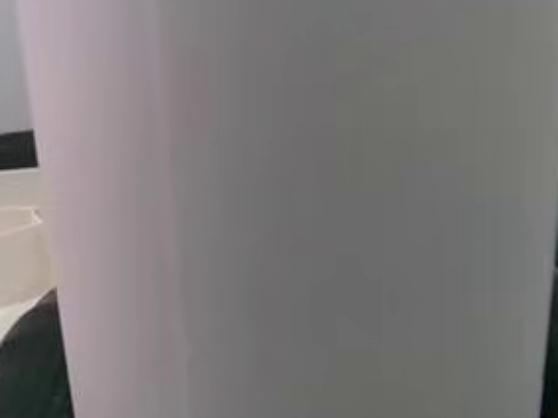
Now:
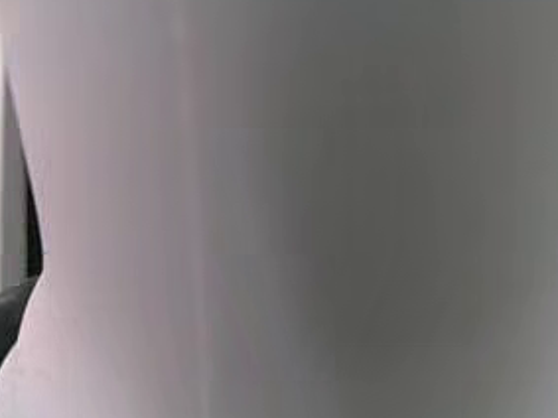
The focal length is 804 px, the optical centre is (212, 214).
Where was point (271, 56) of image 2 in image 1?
out of view
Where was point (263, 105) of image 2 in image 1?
out of view
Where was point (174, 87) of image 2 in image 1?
out of view
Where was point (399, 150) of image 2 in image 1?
out of view
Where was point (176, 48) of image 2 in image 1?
out of view
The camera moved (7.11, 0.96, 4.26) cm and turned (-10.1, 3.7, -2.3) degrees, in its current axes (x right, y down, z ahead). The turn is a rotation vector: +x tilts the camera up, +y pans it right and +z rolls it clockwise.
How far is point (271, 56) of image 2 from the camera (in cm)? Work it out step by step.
Same point in image 1: out of view, so can't triangulate
Depth ≈ 4.9 cm
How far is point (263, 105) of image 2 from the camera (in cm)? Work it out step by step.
Same point in image 1: out of view, so can't triangulate
Depth ≈ 5.0 cm
